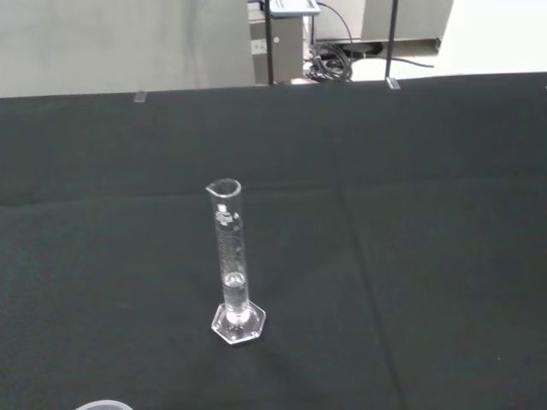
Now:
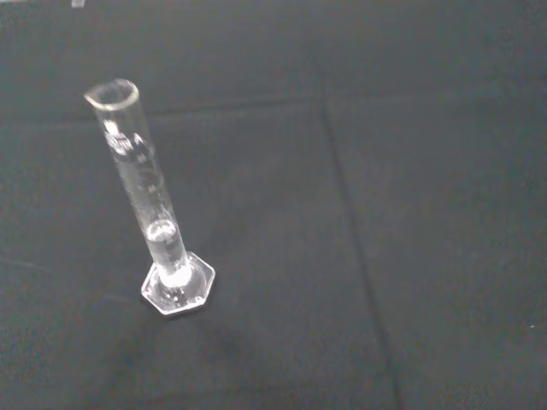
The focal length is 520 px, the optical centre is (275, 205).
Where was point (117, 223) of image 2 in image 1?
[188, 275]
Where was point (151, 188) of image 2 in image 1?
[238, 249]
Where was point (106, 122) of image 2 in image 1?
[219, 205]
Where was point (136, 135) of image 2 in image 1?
[236, 213]
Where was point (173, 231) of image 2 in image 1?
[242, 280]
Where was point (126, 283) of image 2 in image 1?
[198, 320]
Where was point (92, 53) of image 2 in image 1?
[156, 141]
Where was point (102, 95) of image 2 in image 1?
[217, 188]
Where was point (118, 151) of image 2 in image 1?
[222, 223]
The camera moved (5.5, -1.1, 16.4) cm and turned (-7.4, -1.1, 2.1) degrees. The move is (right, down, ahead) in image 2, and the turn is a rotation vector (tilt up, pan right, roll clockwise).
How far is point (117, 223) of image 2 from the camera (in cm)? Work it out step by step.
Match in image 1: (188, 275)
Lens distortion: small
Without the rotation = (188, 275) rotated by (7.4, 1.1, -2.1) degrees = (200, 210)
Parallax in x = 200 − 117 = 83 px
Pixels from centre = 200 − 275 = -75 px
Depth = (focal length × move right − pixels from centre × move ahead) ÷ parallax = (520 × 5.5 − (-75) × 16.4) ÷ 83 = (2860 − (-1230)) ÷ 83 = 4090 ÷ 83 = 49.3 cm
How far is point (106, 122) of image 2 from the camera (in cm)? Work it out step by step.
Match in image 1: (219, 205)
Lens distortion: small
Without the rotation = (219, 205) rotated by (7.4, 1.1, -2.1) degrees = (227, 139)
Parallax in x = 227 − 106 = 121 px
Pixels from centre = 227 − 275 = -48 px
Depth = (focal length × move right − pixels from centre × move ahead) ÷ parallax = (520 × 5.5 − (-48) × 16.4) ÷ 121 = (2860 − (-787.2)) ÷ 121 = 3647.2 ÷ 121 = 30.1 cm
